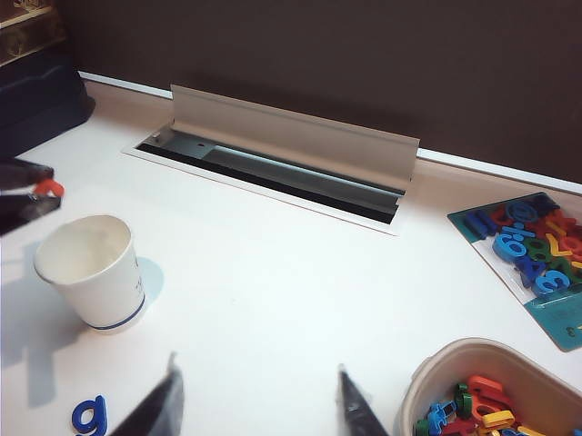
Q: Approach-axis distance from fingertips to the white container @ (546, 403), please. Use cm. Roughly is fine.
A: 11 centimetres
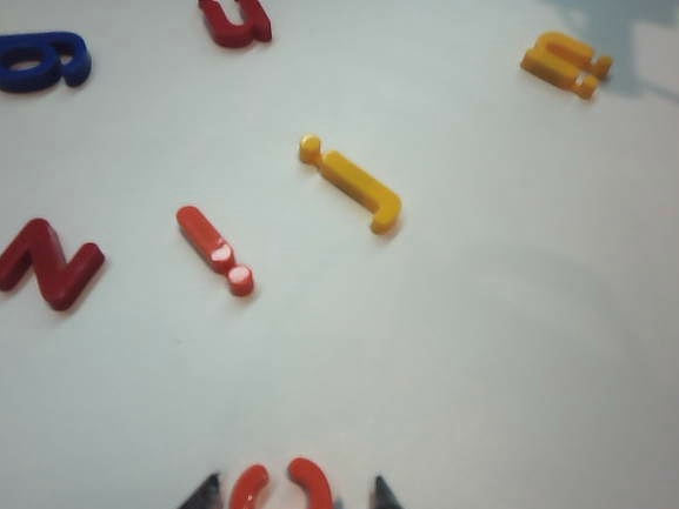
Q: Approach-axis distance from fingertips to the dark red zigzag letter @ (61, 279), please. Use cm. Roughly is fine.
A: 6 centimetres
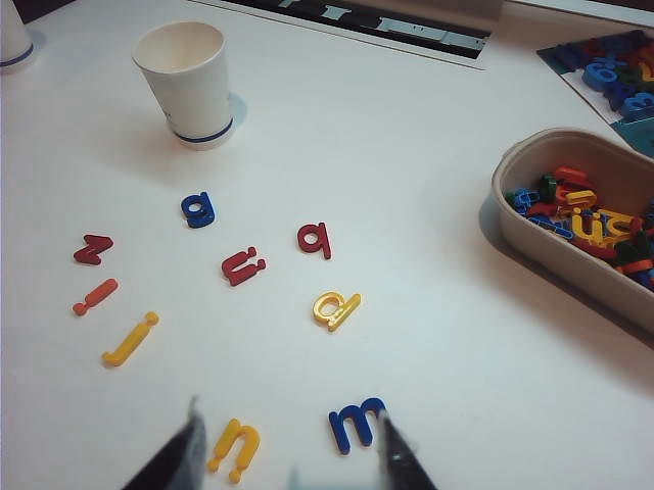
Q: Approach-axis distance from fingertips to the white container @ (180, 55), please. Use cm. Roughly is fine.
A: 36 centimetres
